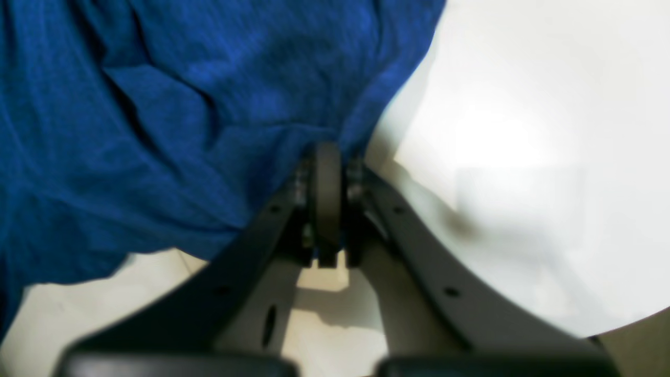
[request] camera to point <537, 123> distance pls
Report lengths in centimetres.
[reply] 12.2
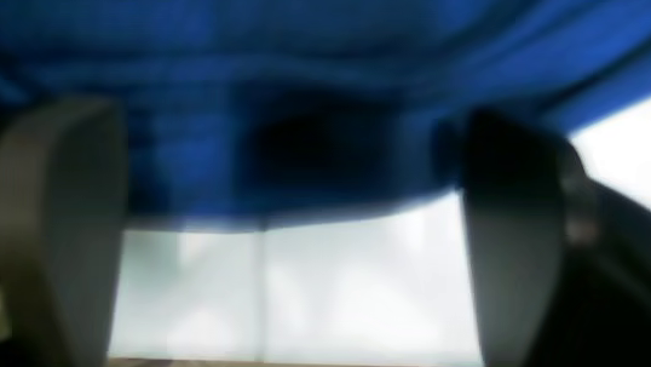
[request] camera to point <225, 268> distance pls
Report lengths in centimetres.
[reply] 17.0
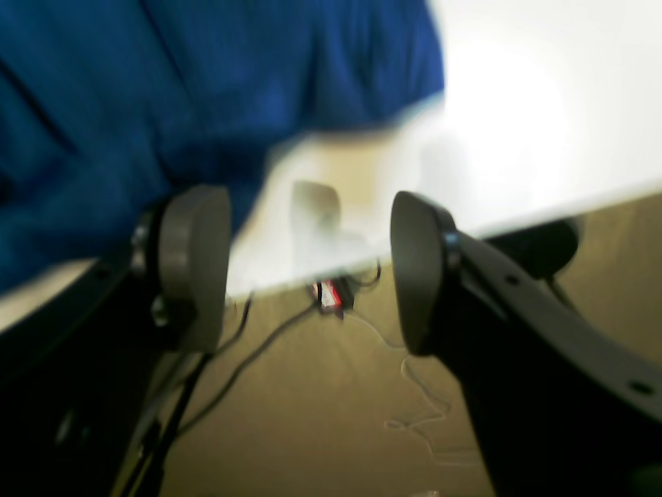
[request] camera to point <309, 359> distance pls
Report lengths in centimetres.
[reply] 113.5
